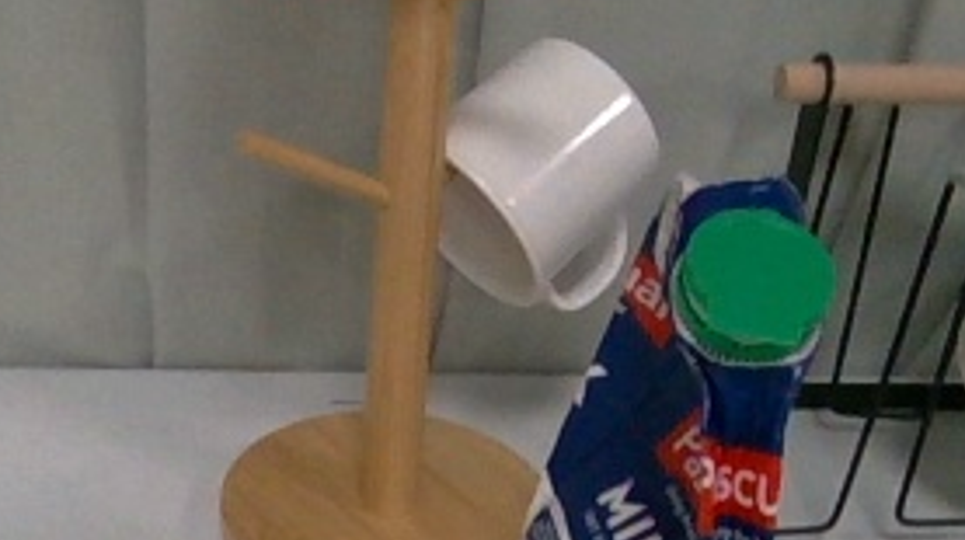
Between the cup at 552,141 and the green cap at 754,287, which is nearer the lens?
The green cap.
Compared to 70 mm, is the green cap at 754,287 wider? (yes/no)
No.
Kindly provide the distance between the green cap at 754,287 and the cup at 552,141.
0.196 m.
